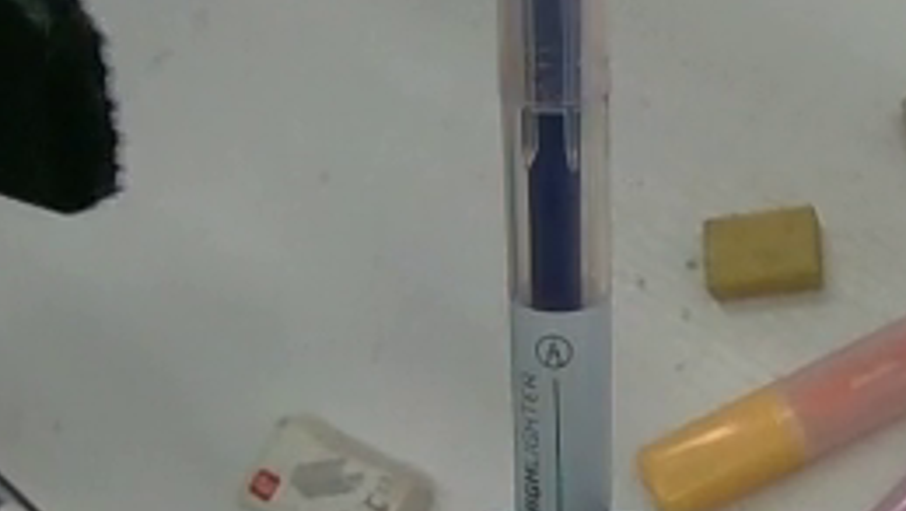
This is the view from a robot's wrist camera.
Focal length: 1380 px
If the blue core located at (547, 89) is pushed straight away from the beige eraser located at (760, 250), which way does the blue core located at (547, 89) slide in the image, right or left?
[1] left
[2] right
[1] left
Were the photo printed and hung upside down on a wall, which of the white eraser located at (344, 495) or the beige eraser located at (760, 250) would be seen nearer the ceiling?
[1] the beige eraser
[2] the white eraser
[2] the white eraser
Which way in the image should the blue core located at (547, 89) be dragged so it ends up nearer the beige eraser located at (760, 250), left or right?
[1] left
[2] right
[2] right
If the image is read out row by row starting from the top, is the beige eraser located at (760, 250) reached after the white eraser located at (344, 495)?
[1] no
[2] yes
[1] no
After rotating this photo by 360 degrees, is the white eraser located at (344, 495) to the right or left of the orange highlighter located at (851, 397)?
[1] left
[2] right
[1] left
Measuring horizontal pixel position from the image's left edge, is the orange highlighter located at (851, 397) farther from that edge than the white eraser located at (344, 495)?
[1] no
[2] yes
[2] yes
